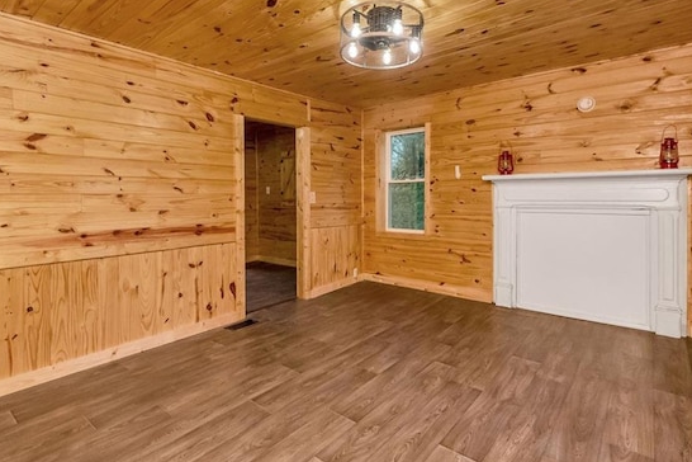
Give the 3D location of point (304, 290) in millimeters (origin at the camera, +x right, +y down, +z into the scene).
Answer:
(-485, 696, 4439)

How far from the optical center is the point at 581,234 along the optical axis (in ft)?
11.6

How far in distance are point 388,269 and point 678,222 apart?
3.04 metres

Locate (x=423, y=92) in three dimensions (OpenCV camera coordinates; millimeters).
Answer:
(922, -1639, 4283)

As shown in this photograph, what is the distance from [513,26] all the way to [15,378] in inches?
161

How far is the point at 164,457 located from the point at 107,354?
1397mm

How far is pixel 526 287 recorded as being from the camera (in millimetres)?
3879

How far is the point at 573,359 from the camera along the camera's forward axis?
8.94 ft

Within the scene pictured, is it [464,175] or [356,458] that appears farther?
[464,175]

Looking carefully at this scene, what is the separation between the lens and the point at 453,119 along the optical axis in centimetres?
428

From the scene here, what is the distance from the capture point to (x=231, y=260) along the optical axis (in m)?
3.66

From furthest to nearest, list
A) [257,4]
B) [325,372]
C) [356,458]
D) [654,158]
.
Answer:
[654,158] → [325,372] → [257,4] → [356,458]

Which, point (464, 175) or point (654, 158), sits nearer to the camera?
point (654, 158)

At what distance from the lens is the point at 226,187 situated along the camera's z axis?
11.7 ft

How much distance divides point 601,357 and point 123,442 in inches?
123

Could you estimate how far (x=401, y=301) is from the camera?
4231mm

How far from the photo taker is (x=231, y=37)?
2.69m

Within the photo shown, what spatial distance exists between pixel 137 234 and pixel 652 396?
3.72 meters

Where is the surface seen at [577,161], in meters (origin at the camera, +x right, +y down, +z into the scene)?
(2.25, -0.67, 3.53)

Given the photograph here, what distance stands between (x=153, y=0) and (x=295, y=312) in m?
2.90

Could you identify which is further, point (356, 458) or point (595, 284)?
point (595, 284)

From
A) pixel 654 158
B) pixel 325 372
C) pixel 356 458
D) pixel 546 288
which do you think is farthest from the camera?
pixel 546 288

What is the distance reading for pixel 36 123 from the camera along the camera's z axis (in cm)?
247
